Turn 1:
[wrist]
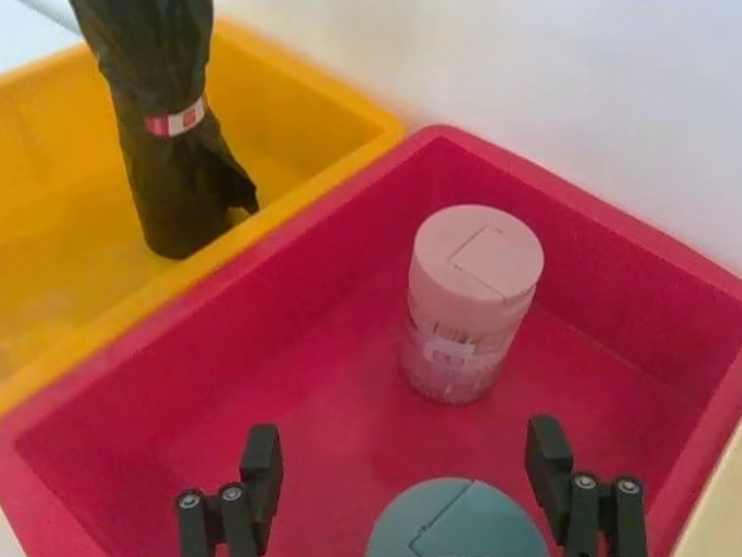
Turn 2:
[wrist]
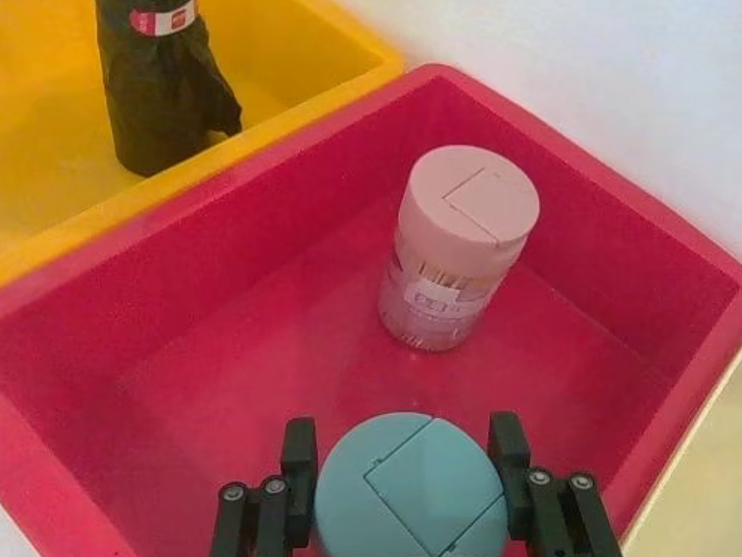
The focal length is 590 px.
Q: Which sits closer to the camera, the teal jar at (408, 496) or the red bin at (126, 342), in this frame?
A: the teal jar
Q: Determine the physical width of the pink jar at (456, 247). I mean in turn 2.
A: 0.04m
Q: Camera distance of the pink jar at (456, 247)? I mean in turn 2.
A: 0.20m
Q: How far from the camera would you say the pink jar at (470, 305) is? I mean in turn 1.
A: 0.21m
